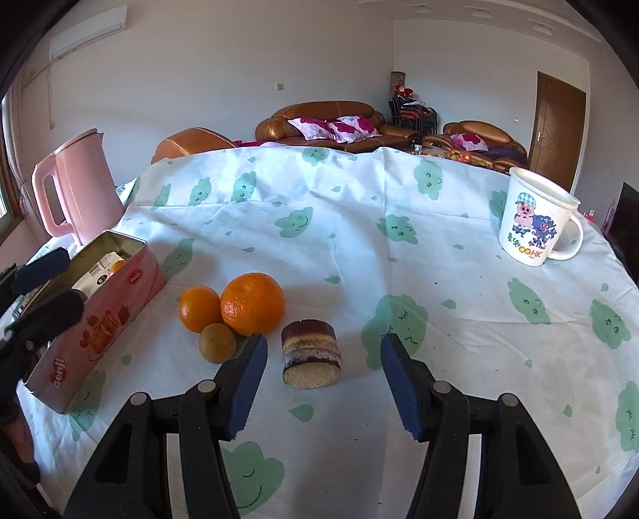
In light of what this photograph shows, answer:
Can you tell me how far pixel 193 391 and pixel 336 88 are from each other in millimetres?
3757

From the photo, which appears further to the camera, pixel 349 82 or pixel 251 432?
pixel 349 82

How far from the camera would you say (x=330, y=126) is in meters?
2.32

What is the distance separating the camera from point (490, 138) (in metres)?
2.48

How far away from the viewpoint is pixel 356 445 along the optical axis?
0.11 m

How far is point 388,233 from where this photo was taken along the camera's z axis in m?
0.26

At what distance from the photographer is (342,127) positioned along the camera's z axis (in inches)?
94.25

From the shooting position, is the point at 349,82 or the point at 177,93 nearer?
the point at 177,93

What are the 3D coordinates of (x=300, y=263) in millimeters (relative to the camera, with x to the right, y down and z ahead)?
(-21, -11, 231)

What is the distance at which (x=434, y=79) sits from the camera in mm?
2806

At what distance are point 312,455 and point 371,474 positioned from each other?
0.111 ft

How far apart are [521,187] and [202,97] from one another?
2.67 m

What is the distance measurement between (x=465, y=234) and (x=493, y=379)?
19.3cm

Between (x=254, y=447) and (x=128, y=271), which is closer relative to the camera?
(x=254, y=447)

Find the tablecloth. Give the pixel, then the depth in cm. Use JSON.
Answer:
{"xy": [340, 191], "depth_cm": 33.3}

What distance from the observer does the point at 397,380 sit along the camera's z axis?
87mm

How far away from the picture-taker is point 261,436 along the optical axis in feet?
0.38

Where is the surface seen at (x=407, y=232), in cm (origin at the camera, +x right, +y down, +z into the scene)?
(9.6, -4.8, 26.4)
